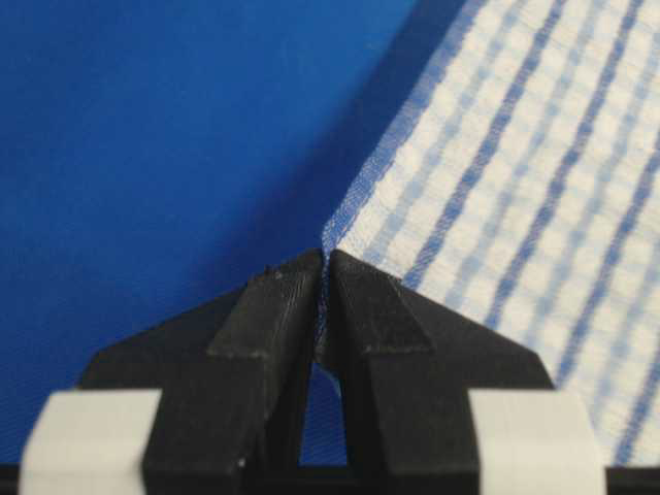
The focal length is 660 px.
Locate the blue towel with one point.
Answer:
[517, 166]

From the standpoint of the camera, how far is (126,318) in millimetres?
197
